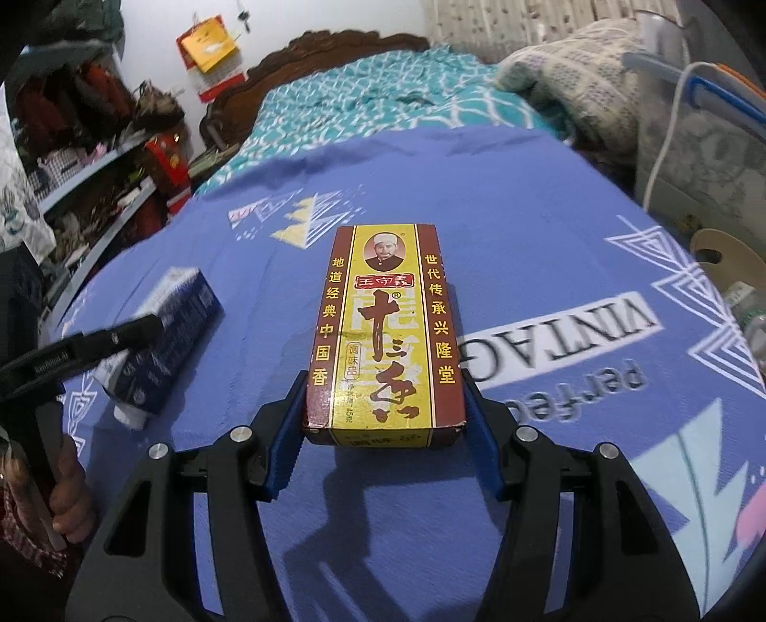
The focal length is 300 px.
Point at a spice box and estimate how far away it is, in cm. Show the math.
Position in the image: (388, 330)
Edge pixels: (315, 335), (454, 335)
Size in the image = 454 - 315 = 139 px
True size ≈ 5.5 cm
Distance = focal length × true size / size in the image = 300 × 5.5 / 139 = 11.9 cm
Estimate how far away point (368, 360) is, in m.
0.108
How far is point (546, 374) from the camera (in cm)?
13.5
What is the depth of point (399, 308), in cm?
12.3
